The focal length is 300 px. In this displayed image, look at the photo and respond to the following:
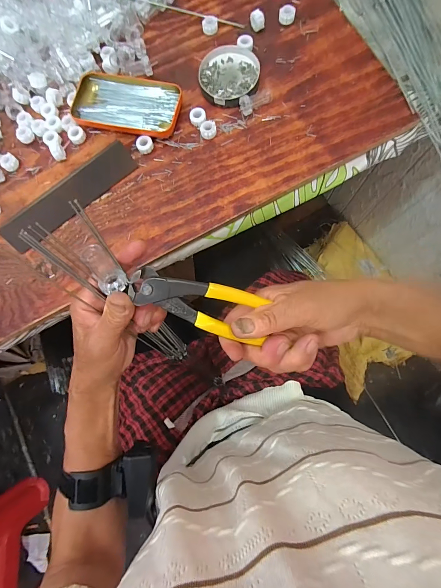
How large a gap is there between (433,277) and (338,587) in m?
0.88

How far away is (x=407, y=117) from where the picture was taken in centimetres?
39.1

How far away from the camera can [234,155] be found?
40.0cm

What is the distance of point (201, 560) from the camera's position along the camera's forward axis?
0.19 metres

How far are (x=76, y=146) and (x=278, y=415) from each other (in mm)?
451

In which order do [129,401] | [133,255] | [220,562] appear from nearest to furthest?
[220,562]
[133,255]
[129,401]

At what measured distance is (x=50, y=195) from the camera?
1.249ft

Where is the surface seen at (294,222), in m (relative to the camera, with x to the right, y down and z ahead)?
(0.280, -0.271, 1.128)

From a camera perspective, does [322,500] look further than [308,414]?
No

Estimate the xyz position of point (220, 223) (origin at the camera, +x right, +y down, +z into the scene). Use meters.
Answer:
(0.000, -0.092, 0.388)

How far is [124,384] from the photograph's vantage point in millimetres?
500

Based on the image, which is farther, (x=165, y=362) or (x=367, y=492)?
(x=165, y=362)

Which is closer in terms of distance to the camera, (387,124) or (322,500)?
(322,500)

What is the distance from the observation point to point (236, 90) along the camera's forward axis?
0.41 m

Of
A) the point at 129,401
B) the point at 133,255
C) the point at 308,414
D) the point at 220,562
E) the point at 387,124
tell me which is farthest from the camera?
the point at 129,401

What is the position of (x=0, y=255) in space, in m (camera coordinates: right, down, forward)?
(-0.295, -0.051, 0.401)

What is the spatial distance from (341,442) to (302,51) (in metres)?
0.49

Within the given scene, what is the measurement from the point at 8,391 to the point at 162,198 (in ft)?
3.54

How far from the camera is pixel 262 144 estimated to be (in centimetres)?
39.9

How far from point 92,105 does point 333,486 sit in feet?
1.71

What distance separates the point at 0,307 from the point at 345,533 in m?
0.44

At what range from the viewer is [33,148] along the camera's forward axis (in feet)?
1.39

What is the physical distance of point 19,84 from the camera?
0.42m
